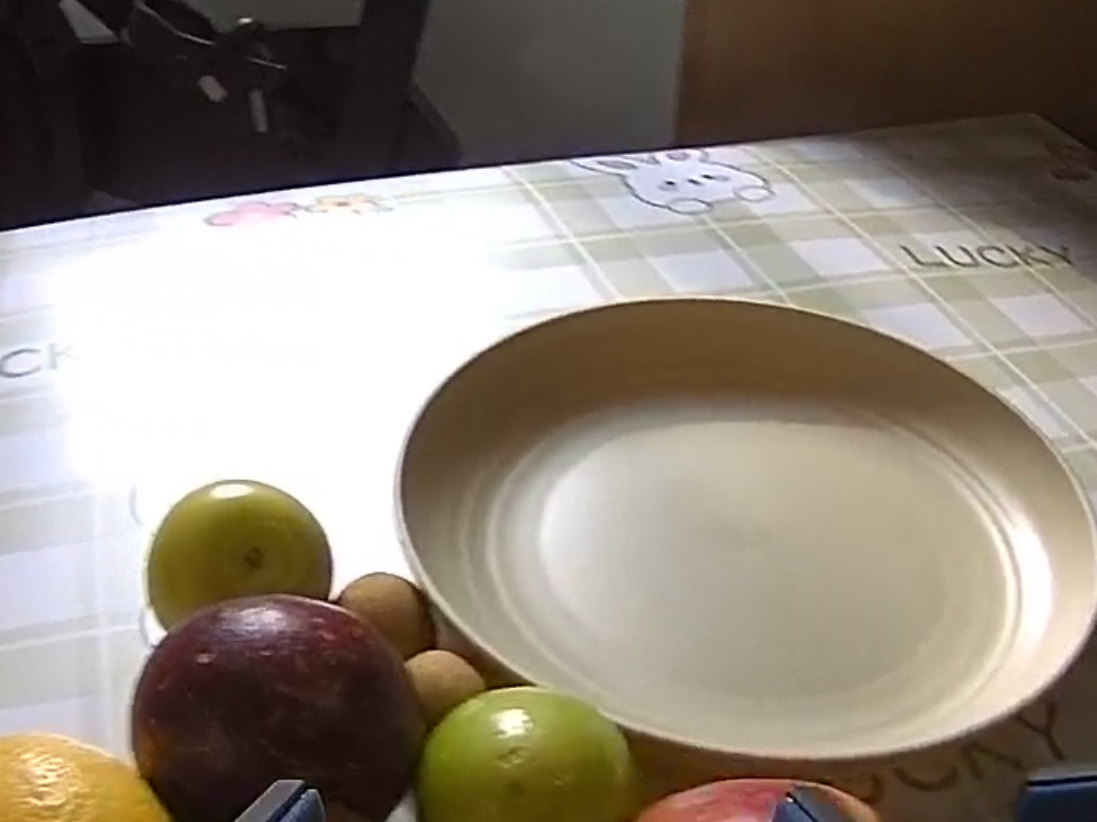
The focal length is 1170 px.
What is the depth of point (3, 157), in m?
1.140
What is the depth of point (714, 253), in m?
0.479
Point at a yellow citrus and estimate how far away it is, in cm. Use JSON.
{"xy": [22, 805], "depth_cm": 19.2}
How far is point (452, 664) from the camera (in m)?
0.264
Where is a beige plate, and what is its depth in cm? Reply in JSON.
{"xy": [761, 530], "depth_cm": 33.4}
